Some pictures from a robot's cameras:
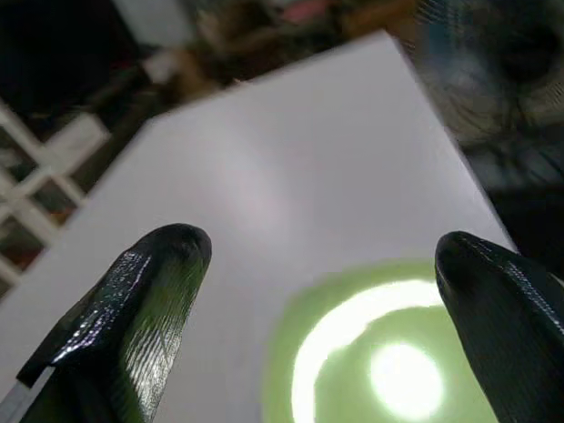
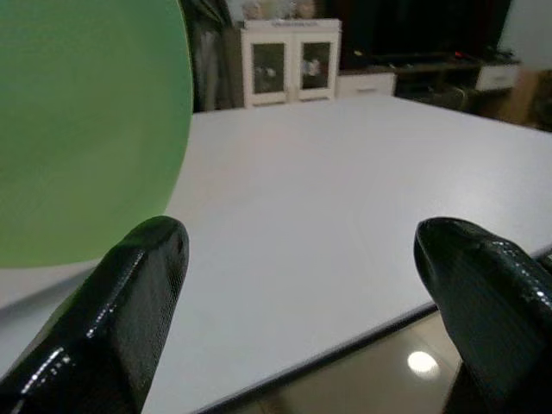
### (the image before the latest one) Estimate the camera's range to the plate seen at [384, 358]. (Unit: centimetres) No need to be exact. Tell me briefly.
26 centimeters.

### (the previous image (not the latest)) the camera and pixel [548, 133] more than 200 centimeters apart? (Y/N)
N

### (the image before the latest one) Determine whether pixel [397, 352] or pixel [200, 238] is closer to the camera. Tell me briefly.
Pixel [200, 238] is closer to the camera.

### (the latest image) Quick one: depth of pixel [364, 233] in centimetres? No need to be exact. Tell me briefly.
About 35 centimeters from the camera.

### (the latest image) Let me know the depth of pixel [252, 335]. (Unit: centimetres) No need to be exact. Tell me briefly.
Around 24 centimeters.

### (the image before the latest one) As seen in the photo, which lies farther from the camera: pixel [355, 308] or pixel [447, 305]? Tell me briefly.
Looks like pixel [355, 308].

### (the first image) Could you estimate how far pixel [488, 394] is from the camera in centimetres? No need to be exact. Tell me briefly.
Pixel [488, 394] sits about 8 centimeters away.

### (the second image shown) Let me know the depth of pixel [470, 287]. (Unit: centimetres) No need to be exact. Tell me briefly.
Pixel [470, 287] sits about 7 centimeters away.

